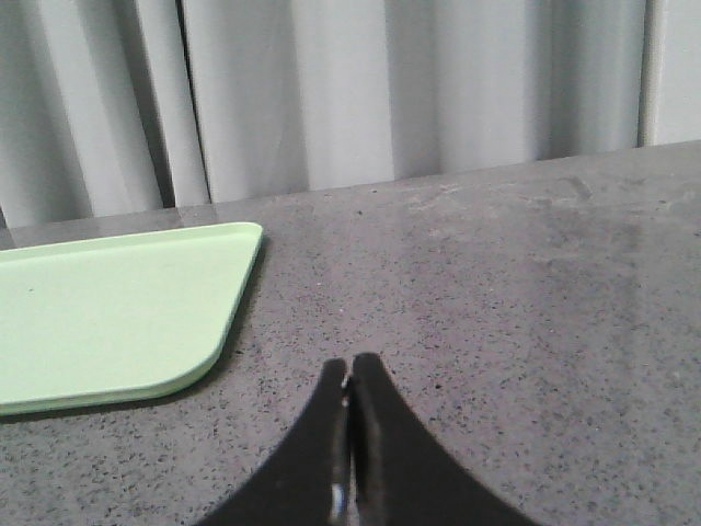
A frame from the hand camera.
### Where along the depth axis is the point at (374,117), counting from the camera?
64.9 cm

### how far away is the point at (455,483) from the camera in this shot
6.8 cm

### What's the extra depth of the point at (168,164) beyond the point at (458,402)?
41.4 cm

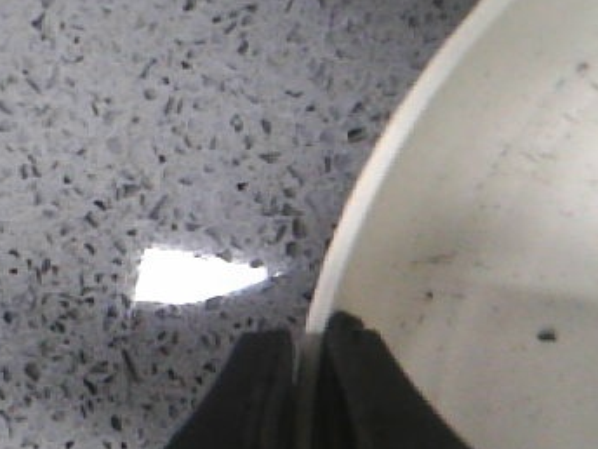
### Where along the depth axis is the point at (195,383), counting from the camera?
14.7 cm

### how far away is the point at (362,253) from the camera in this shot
13.5 cm

